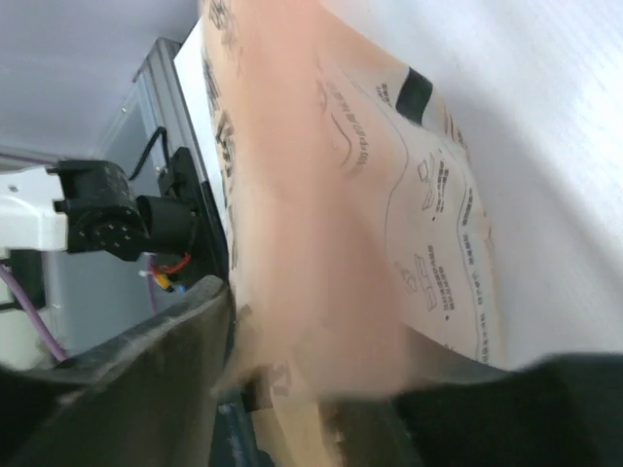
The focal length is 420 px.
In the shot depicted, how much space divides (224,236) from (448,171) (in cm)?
27.9

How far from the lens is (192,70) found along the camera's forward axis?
20.35 inches

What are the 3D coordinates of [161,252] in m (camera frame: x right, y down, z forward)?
(-0.164, 0.021, 0.446)

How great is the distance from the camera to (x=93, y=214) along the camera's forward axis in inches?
14.26

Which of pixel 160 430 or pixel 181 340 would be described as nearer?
pixel 160 430

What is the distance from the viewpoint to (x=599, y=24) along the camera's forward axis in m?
0.235

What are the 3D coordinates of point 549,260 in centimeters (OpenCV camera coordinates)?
(13.3, 1.5, 24.3)

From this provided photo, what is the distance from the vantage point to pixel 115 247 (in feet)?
1.292

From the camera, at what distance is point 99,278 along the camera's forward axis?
0.669 metres

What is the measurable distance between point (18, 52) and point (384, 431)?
0.653m

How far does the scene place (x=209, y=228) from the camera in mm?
458

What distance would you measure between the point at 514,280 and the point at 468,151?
85mm

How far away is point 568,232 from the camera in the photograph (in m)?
0.238

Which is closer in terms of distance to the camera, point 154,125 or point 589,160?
point 589,160

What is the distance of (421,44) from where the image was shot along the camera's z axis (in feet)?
1.003

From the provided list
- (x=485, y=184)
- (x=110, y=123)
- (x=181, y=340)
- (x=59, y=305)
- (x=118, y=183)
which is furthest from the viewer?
(x=59, y=305)

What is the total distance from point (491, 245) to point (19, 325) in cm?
217.5
